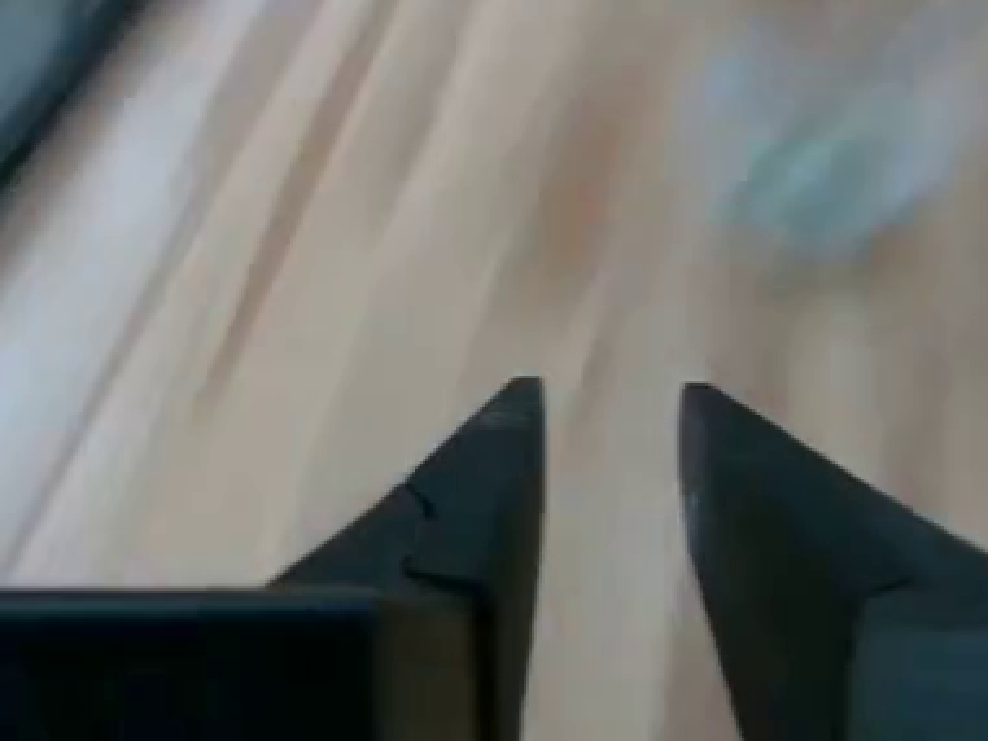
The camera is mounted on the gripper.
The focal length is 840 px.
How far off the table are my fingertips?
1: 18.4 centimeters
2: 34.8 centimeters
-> 1
